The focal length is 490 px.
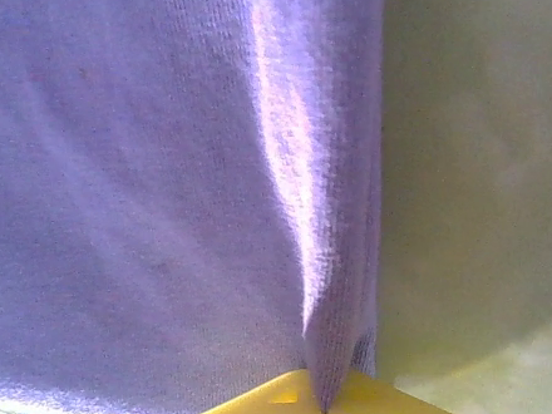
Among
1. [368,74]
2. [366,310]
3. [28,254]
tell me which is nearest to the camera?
[368,74]

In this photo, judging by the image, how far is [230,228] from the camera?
0.083m

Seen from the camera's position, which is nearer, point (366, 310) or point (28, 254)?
point (366, 310)

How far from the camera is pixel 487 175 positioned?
6.3cm

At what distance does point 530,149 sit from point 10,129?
0.090 m

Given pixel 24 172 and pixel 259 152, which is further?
pixel 24 172

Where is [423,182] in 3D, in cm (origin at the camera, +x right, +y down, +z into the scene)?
(2.1, -0.3, 6.8)

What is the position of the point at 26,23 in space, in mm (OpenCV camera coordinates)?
(-41, -30, 83)

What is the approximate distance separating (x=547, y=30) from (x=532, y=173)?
1.8 centimetres

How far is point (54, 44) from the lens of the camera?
0.269ft

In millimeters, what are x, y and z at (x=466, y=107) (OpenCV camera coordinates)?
(24, -13, 60)

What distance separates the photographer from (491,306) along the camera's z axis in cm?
7.3

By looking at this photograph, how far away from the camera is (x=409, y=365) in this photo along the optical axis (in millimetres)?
87

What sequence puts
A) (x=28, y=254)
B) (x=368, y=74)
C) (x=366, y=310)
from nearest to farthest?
(x=368, y=74), (x=366, y=310), (x=28, y=254)

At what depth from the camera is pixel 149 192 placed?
0.087 metres

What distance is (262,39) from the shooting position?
6.4 cm

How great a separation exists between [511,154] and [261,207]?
0.038 meters

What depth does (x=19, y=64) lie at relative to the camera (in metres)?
0.087

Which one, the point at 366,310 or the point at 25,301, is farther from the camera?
the point at 25,301

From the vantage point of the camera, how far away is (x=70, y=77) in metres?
0.083

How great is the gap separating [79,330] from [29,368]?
0.076 ft

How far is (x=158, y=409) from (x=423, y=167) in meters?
0.086
